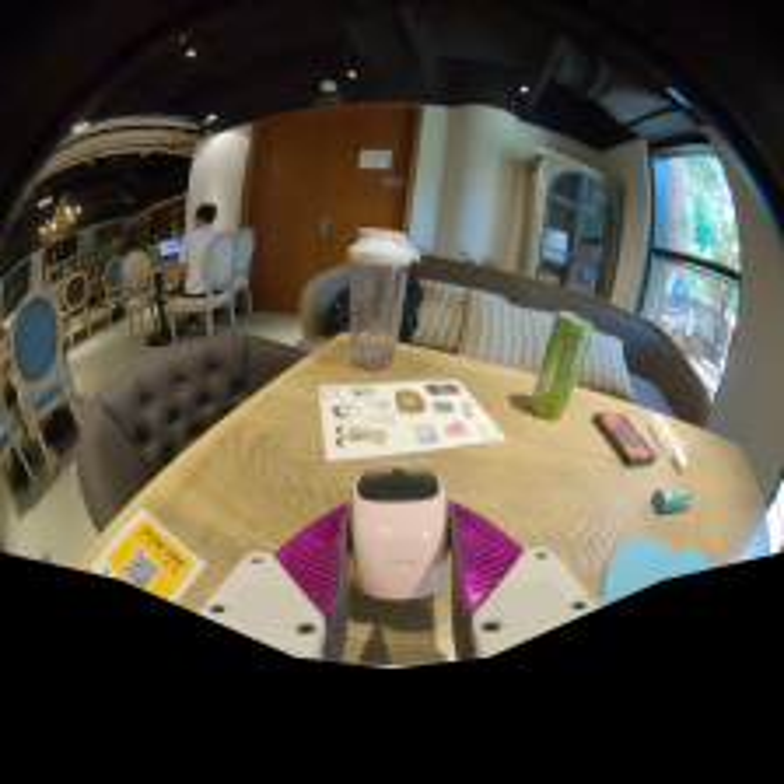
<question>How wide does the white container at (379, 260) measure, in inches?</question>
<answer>Approximately 3.1 in.</answer>
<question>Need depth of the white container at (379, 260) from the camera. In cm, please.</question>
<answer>Approximately 39.8 cm.</answer>
